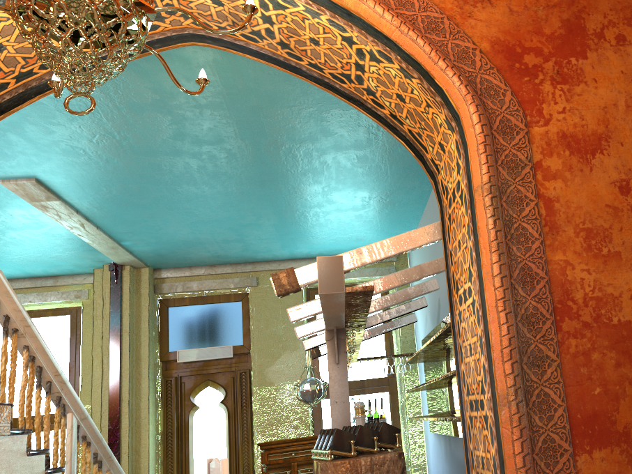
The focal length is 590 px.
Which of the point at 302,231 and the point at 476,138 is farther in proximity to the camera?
the point at 302,231

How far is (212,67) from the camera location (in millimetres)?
5295

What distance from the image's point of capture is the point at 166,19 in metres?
4.59

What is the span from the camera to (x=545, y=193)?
3.23 m

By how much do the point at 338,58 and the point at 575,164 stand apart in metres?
1.81

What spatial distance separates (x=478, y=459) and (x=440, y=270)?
2.49m

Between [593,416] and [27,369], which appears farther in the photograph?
[27,369]

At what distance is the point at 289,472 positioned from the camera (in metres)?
9.65

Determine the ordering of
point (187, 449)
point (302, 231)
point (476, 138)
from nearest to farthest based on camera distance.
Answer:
point (476, 138), point (302, 231), point (187, 449)

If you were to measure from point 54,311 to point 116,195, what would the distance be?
434 centimetres

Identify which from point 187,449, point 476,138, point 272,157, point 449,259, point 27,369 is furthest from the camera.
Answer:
point 187,449

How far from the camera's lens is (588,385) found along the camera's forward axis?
114 inches

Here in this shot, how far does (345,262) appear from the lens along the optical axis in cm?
444

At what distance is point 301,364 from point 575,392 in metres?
8.09

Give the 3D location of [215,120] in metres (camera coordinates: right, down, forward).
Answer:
(-0.94, -1.10, 6.15)

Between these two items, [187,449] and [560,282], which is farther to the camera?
[187,449]

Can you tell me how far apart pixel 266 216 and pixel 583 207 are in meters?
6.07

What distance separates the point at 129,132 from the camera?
6.36 meters

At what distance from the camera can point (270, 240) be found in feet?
32.7

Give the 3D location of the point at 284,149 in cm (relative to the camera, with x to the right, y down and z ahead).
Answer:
(-33, -94, 679)

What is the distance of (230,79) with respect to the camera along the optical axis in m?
5.45

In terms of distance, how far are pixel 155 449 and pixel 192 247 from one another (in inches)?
135

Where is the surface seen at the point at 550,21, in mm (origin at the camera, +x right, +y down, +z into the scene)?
(1412, -1337, 3558)
